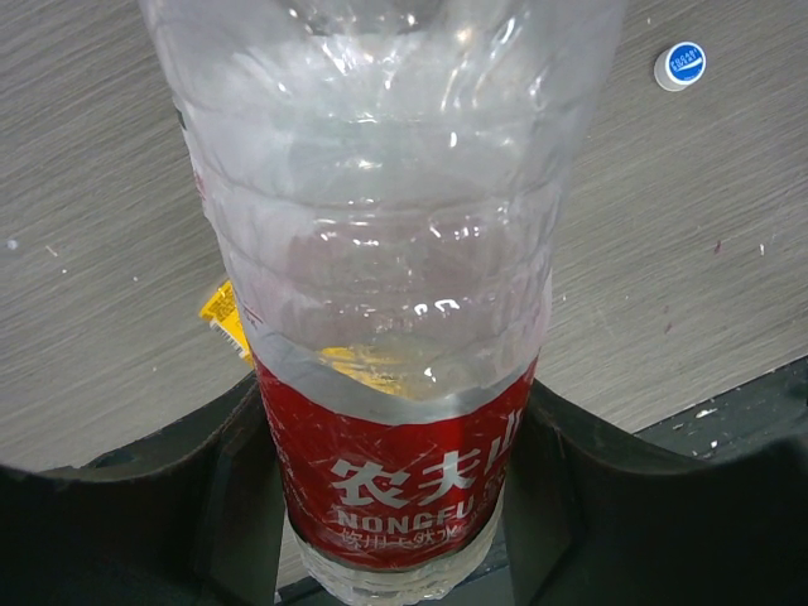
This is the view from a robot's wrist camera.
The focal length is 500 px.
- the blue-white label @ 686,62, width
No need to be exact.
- 25 millimeters
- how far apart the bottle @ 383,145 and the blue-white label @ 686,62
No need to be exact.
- 383 millimeters
